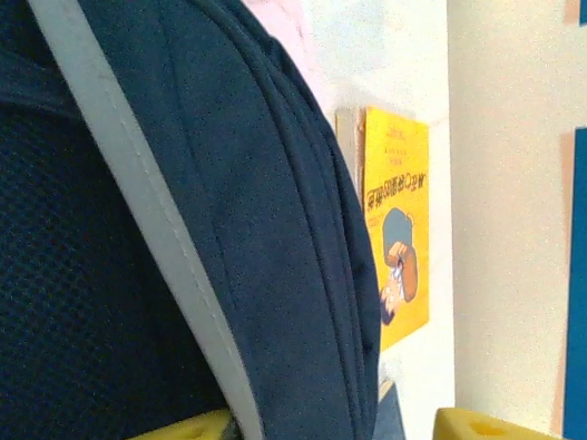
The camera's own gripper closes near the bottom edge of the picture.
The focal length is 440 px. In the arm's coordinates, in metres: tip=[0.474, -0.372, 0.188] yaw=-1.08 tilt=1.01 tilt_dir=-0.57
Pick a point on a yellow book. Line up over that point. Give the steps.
Yellow book: at (398, 223)
Where the gripper would land: (43, 339)
Gap right in the picture: about 0.294 m
Gap up in the picture: about 0.060 m
Picture right, in the arm's axes = (cos(yaw), sin(yaw)) = (cos(-1.08), sin(-1.08)) = (0.471, -0.882)
Picture up, in the arm's axes = (-sin(yaw), cos(yaw)) = (0.882, 0.471)
Move = gap right * picture right + gap up * picture up = 0.294 * (0.471, -0.882) + 0.060 * (0.882, 0.471) = (0.191, -0.231) m
Target = tip + move = (0.474, -0.372) + (0.191, -0.231) = (0.665, -0.603) m
Length of the move = sqrt(0.191^2 + (-0.231)^2) = 0.300 m
Lined up before the move (within 0.02 m)? 0.300 >= 0.02, so no
